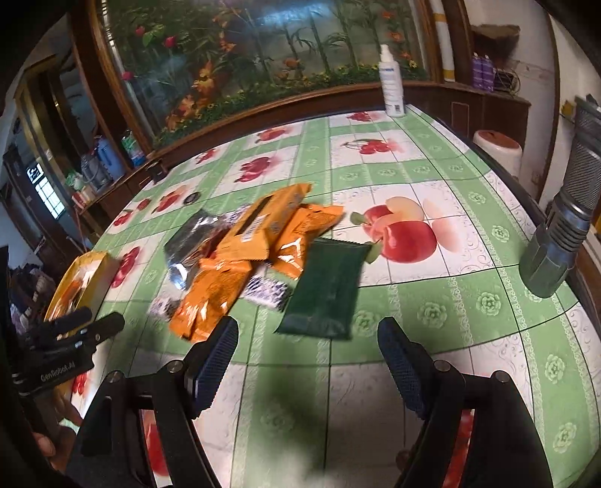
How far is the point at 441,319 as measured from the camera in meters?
0.136

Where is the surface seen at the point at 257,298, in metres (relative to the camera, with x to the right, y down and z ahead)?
(-0.038, 0.031, 0.173)

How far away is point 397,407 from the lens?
0.354ft

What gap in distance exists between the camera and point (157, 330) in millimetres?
192

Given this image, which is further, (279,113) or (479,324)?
(279,113)

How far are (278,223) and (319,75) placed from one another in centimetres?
117.6

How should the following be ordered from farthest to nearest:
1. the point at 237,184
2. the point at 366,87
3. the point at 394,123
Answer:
the point at 366,87, the point at 394,123, the point at 237,184

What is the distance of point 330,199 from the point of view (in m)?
0.255

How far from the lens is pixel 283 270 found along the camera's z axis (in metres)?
0.194

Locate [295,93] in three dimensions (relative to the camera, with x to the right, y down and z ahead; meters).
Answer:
(-0.062, -0.864, 0.987)

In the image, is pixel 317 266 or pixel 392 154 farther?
pixel 392 154

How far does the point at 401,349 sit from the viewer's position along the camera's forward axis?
3.24 inches

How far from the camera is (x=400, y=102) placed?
0.386 meters

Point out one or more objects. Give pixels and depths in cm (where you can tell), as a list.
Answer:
- grey metal torch [564, 232]
- dark green flat packet [327, 289]: 16.7 cm

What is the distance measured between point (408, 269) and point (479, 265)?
0.064m

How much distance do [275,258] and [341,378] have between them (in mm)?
111

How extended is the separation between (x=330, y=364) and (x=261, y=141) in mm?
494

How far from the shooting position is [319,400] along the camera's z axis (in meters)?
0.123
